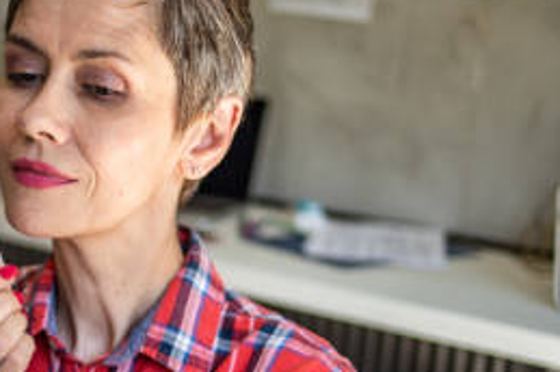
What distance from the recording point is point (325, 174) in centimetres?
242

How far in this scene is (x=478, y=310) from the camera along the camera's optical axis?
5.58ft

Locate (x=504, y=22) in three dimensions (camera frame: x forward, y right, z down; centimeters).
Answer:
(219, 45, -33)

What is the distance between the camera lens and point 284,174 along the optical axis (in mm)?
2472

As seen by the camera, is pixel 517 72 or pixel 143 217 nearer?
pixel 143 217

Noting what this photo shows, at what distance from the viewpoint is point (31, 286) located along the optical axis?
1190 mm

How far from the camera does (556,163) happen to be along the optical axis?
85.6 inches

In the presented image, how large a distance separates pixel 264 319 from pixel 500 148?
1.25 m

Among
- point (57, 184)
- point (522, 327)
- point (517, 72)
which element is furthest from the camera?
point (517, 72)

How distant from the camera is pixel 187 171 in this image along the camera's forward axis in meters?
1.12

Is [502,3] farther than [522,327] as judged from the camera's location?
Yes

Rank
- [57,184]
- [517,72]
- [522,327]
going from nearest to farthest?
[57,184] → [522,327] → [517,72]

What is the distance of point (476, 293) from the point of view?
5.99 feet

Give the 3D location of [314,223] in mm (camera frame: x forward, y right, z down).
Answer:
(2088, 68, 78)

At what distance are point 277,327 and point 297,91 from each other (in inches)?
55.5

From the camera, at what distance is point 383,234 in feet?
6.97

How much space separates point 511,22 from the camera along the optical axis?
2189 millimetres

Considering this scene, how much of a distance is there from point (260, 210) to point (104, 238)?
4.35 ft

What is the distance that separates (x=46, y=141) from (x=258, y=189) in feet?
4.99

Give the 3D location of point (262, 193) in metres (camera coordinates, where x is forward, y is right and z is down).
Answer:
(2.50, -0.04, 0.02)

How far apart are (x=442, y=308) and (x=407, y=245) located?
385 millimetres

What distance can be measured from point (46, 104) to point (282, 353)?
346 millimetres

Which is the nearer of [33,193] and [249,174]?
[33,193]
